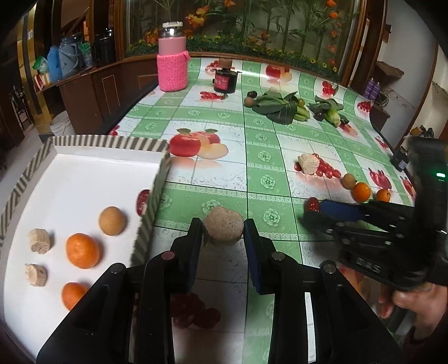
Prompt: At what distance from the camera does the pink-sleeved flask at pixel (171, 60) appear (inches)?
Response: Around 12.5 inches

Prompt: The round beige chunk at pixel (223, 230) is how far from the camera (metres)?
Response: Around 0.110 metres

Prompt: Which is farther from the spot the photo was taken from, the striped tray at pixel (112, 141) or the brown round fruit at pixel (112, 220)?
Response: The striped tray

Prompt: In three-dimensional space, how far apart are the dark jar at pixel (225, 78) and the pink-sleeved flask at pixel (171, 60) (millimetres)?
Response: Around 140 millimetres

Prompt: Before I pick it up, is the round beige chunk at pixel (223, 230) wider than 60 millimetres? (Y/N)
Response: N

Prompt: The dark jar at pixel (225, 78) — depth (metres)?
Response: Around 0.369 metres

